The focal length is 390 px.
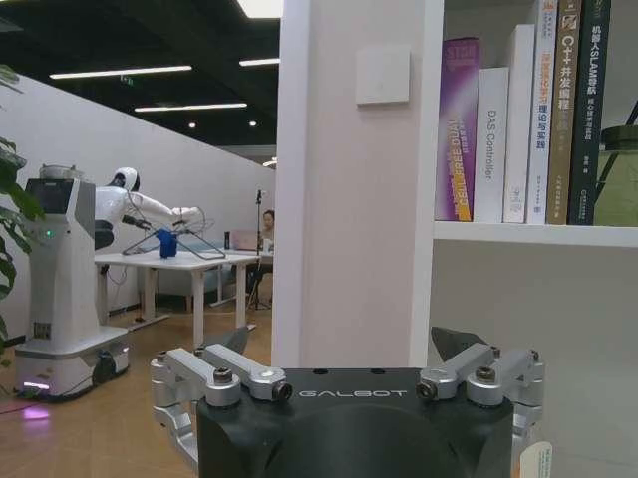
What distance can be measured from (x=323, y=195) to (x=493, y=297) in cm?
31.9

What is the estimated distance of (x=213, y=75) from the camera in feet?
19.79

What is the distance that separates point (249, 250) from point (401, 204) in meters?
3.93

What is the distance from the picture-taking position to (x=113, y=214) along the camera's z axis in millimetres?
2597

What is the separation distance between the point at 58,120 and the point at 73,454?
111.64 inches

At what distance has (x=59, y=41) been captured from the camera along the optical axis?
5.74m

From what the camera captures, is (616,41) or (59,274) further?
(59,274)

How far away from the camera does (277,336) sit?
710 millimetres

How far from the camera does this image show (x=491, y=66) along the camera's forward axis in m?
0.59

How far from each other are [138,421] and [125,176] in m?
1.64

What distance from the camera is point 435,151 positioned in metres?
0.39

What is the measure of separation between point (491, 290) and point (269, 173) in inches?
253.40

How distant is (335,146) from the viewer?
2.194 feet

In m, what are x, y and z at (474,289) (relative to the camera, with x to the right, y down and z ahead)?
(0.243, 0.071, 0.607)

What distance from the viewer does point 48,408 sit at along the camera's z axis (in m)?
2.15

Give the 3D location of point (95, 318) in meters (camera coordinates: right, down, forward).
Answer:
(-1.380, 0.464, 2.424)

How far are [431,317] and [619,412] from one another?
295 millimetres

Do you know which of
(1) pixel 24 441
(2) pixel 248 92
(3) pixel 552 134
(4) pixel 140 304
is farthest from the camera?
(2) pixel 248 92

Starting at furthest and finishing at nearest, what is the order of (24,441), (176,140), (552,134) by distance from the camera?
(176,140)
(24,441)
(552,134)

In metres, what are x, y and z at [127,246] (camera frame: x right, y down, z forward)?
(-1.902, 0.029, 3.906)

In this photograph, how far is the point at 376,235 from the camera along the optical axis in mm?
656

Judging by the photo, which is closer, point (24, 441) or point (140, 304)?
point (24, 441)

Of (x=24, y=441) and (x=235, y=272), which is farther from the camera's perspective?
(x=235, y=272)
